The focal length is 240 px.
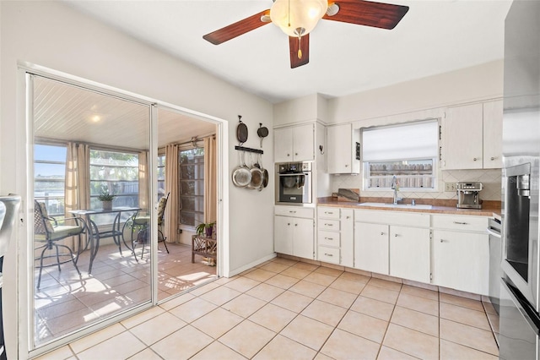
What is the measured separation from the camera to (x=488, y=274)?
2.39 m

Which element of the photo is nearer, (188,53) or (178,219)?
(188,53)

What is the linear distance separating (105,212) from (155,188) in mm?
480

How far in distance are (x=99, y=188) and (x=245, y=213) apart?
183 centimetres

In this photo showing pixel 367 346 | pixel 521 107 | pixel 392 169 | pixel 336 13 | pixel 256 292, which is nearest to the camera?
pixel 521 107

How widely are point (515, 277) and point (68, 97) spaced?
296 centimetres

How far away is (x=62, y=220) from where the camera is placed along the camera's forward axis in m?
1.89

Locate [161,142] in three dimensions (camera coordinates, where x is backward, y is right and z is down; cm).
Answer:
(-473, -214, -74)

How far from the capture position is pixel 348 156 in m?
3.63

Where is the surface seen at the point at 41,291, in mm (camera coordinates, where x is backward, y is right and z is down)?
(-1782, -1700, 827)

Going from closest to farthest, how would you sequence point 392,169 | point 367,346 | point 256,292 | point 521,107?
point 521,107
point 367,346
point 256,292
point 392,169

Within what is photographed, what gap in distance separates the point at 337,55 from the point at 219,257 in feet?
9.24

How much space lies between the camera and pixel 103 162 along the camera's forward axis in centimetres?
212

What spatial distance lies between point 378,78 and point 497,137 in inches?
57.1

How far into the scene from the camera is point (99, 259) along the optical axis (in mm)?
2117

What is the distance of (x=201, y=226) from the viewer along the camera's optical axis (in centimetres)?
387

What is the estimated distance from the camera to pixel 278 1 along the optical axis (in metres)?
1.25

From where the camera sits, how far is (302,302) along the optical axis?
2.50m

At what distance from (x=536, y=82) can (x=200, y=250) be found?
3882mm

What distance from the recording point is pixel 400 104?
321 centimetres

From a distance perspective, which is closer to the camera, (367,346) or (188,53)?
(367,346)

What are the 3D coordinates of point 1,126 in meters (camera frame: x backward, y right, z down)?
(-1.53, -1.71, -0.34)

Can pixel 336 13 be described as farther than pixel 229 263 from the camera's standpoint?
No
